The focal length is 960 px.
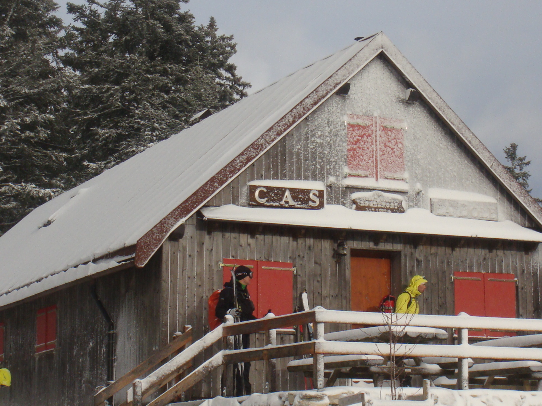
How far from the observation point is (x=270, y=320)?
1120 centimetres

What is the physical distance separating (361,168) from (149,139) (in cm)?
1888

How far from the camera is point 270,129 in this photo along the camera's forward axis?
14686 millimetres

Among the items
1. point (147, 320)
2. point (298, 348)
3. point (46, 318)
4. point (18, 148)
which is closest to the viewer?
point (298, 348)

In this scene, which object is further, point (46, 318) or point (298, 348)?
point (46, 318)

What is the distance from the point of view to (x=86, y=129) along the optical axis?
121ft

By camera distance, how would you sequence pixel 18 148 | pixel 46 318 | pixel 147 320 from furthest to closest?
pixel 18 148, pixel 46 318, pixel 147 320

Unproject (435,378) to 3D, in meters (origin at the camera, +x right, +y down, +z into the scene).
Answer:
(2.28, 2.44, 13.21)

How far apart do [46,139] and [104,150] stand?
2.11m

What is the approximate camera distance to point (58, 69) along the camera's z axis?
40069mm

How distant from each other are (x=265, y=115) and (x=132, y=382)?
17.6ft

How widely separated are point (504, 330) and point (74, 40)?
98.9 feet

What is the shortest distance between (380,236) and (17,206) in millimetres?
20192

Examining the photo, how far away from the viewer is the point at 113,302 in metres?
15.4

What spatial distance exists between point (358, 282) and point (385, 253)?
27.7 inches

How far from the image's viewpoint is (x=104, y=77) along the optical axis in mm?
36729

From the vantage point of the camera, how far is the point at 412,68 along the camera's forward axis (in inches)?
636

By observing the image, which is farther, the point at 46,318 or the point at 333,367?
the point at 46,318

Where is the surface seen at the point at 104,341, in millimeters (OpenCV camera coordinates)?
(-2640, 2204, 15356)

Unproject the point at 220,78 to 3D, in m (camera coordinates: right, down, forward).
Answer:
(-2.12, -5.23, 40.55)

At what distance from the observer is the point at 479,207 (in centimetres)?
1617

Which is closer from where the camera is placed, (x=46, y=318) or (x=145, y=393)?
(x=145, y=393)

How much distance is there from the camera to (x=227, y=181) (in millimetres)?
14230
